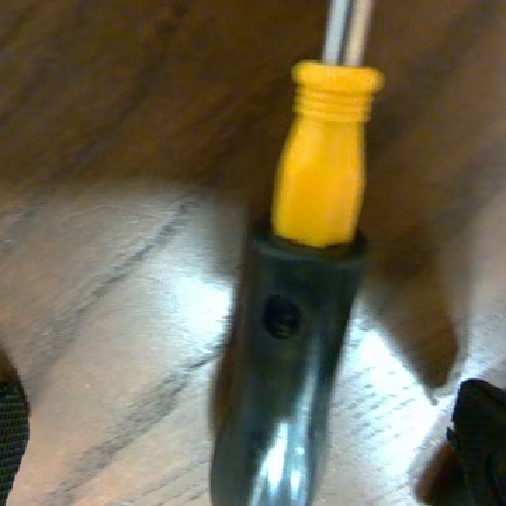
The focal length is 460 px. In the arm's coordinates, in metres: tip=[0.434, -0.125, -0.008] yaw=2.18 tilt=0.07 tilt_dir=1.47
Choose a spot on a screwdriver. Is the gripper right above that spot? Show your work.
Screwdriver: pixel (308, 243)
Going straight down, the gripper lands at: (229, 418)
Error right in the picture: about 0.011 m
Error up in the picture: about 0.044 m
Picture right, in the arm's axes = (cos(yaw), sin(yaw)) = (cos(2.18), sin(2.18)) = (-0.572, 0.820)
Picture up, in the arm's axes = (-sin(yaw), cos(yaw)) = (-0.820, -0.572)
Move = error right * picture right + error up * picture up = 0.011 * (-0.572, 0.820) + 0.044 * (-0.820, -0.572) = (-0.042, -0.016) m
Goal = tip + move = (0.434, -0.125) + (-0.042, -0.016) = (0.392, -0.141) m
Distance to move = sqrt((-0.042)^2 + (-0.016)^2) = 0.045 m
Lined up (within 0.02 m)? 0.045 >= 0.02, so no
